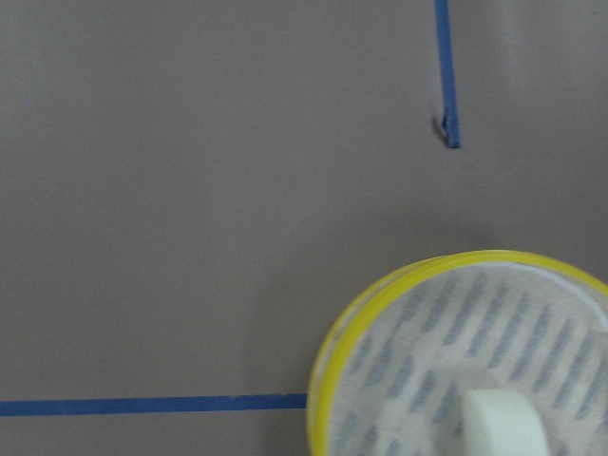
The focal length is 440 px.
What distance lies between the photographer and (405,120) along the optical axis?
0.329m

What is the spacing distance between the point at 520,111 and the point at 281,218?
0.197 metres

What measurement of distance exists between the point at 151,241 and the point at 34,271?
0.279 feet

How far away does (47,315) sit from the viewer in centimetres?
31.0

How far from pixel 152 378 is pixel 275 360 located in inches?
3.40

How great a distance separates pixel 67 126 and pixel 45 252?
93mm

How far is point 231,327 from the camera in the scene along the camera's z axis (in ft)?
1.016

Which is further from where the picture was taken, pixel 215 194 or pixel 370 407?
pixel 215 194

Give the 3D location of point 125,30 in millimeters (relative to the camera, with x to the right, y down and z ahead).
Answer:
(-135, -151, 335)

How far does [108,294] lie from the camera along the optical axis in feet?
1.022

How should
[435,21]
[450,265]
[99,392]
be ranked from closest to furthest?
[450,265] < [99,392] < [435,21]

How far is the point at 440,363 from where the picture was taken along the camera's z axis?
281 mm

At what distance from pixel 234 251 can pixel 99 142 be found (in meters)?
0.128

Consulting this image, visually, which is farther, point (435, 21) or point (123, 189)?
point (435, 21)

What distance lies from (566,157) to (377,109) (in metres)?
0.145

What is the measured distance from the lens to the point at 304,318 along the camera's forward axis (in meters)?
0.311

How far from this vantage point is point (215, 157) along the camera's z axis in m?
0.322

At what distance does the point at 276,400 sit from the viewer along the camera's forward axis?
305 millimetres

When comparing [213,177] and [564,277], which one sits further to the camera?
[213,177]

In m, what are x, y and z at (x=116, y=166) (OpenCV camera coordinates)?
(-0.137, -0.046, 0.321)

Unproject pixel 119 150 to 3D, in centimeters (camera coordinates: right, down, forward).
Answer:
(-13.5, -5.8, 32.2)

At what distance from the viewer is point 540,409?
0.279 meters

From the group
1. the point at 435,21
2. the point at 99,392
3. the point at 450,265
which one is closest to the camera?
the point at 450,265
